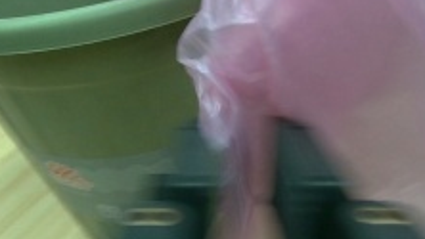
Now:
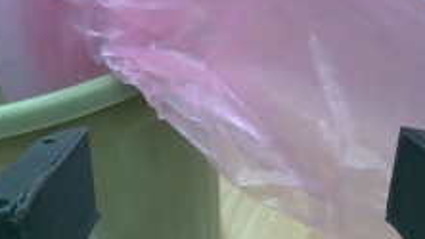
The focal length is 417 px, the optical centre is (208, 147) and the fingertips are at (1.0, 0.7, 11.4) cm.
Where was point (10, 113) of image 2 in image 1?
[119, 9]
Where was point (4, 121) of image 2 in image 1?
[109, 19]
